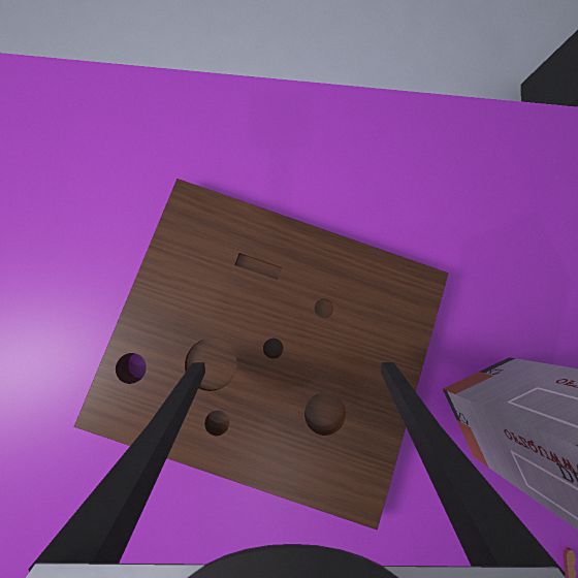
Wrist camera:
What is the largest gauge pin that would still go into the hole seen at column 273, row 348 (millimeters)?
14 millimeters

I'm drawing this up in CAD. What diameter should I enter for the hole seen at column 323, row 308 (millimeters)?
14 millimeters

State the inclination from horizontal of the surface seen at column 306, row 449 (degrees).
0 deg

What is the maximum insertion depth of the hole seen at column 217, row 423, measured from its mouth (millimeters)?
9 millimeters

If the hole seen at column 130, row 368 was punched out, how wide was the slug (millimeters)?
20 millimeters

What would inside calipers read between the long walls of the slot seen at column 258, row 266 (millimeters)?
10 millimeters

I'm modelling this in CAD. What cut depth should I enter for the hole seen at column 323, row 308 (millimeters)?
4 millimeters

